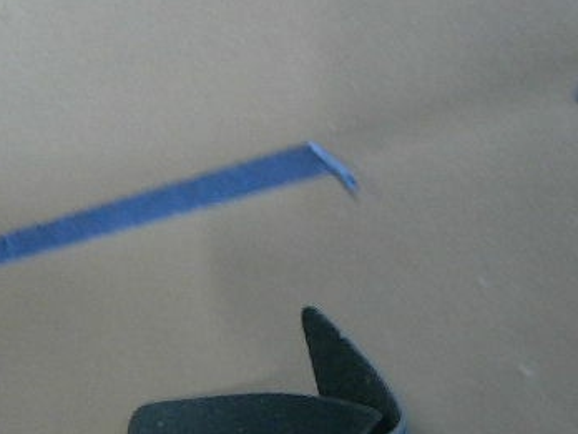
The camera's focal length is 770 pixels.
### Distance from the spot at (264, 102) to the spot at (477, 77) (mm)?
Roughly 62 millimeters.

### depth of the spot at (376, 5)
(in mm)
Roughly 204 millimeters.

### Work out how far the spot at (142, 315) is from the camera's viewpoint. (in mm)
Roughly 240 millimeters.

### From this vantage point, how far off is the spot at (339, 401) (mm)?
Roughly 201 millimeters.

